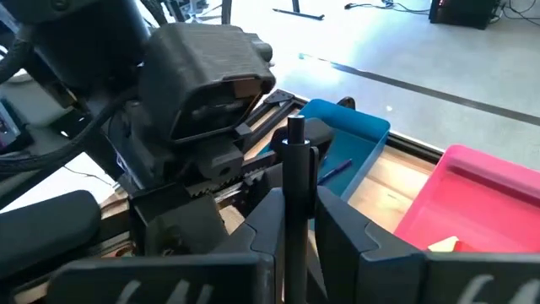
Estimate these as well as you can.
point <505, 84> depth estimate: 1887 mm
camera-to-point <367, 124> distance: 571 mm
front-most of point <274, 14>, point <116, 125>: Point <116, 125>
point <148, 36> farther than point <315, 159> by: 58 mm
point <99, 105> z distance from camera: 170 mm
